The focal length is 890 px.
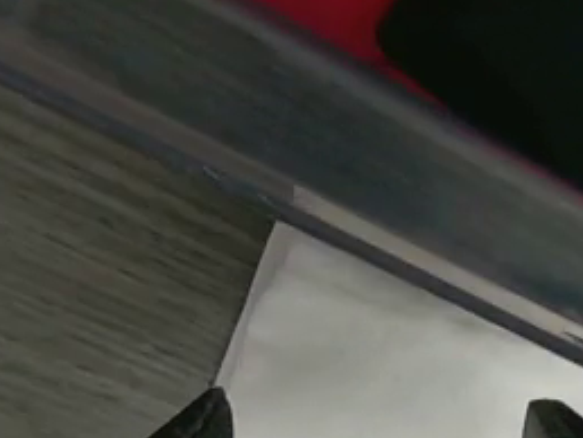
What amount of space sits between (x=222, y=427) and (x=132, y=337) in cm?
3.3

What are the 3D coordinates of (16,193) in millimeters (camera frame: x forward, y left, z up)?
(159, 46, 4)

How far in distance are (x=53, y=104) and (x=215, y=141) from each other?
2.7cm

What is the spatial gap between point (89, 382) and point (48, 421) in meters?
0.010

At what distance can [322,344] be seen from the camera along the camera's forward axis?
0.173 meters

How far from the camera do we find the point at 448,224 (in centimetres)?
17.0

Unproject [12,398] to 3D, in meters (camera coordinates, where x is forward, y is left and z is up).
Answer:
(0.166, 0.050, -0.033)

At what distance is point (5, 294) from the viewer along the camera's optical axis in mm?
162

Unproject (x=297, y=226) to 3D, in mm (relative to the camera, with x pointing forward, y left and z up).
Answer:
(167, -1, -2)

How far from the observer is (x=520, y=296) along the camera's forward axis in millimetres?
176

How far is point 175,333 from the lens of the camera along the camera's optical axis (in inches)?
6.61

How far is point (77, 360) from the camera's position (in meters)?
0.166

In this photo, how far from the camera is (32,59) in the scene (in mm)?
155

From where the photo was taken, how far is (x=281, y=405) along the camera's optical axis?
17.4 centimetres

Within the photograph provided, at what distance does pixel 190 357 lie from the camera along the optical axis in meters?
0.169

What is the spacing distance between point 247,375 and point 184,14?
67 millimetres
